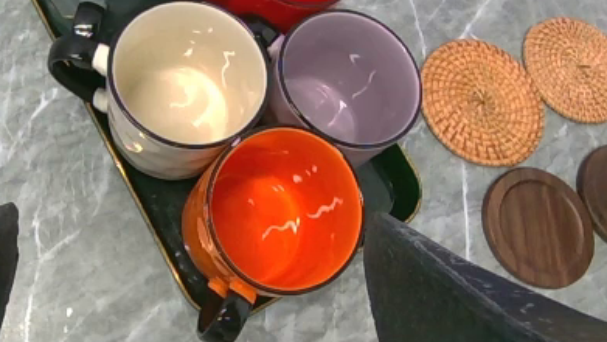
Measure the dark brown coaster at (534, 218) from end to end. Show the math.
True size ≈ 8.8 cm
Edge pixels: (506, 174), (570, 282)
Size in the image = √((570 - 506)² + (282 - 174)²) = 126 px
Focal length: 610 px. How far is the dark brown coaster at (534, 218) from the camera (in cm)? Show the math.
Depth = focal length × true size / size in the image = 610 × 8.8 / 126 = 42.6 cm
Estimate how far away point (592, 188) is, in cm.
46.3
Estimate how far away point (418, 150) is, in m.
0.449
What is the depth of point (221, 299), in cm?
34.5
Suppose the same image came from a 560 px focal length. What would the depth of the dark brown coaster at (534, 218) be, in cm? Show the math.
Depth = focal length × true size / size in the image = 560 × 8.8 / 126 = 39.1 cm
